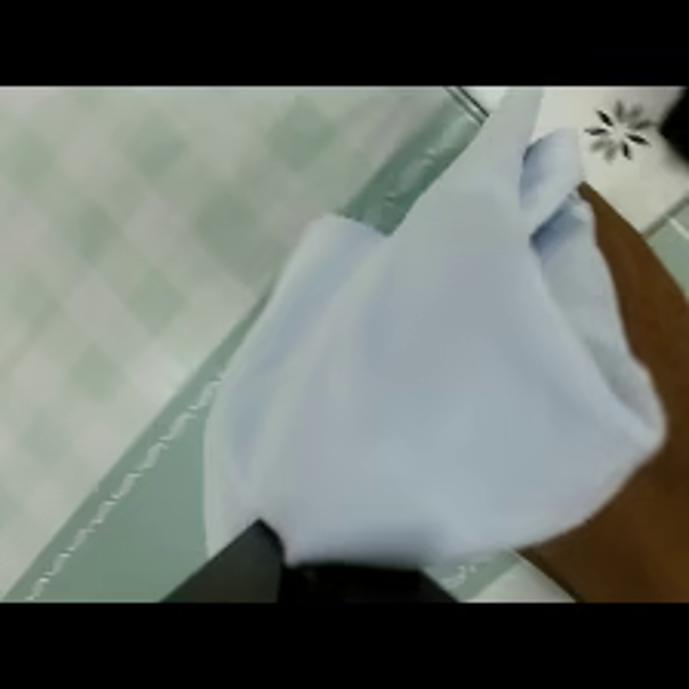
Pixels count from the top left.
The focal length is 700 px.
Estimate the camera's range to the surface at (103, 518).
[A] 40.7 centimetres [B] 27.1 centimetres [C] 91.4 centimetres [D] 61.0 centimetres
D

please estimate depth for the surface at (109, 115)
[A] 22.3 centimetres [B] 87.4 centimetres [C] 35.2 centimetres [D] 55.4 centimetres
D

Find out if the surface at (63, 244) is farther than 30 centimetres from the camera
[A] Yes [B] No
A

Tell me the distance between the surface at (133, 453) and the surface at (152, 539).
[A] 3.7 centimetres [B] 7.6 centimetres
B

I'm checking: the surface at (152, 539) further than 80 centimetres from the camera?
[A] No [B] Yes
A

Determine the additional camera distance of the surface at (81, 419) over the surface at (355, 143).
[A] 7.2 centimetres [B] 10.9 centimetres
B

